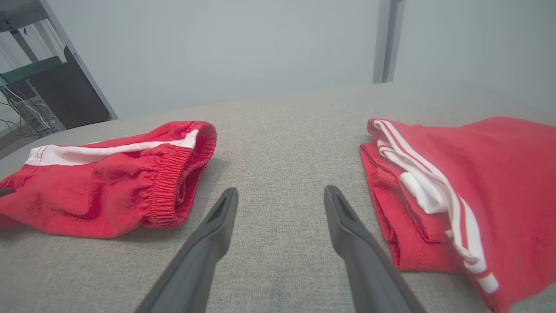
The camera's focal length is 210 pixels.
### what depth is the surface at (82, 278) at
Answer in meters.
0.171

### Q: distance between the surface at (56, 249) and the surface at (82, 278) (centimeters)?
5.8

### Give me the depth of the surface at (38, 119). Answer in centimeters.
104.1

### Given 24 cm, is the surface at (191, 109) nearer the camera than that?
no

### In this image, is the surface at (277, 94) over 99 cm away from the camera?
no

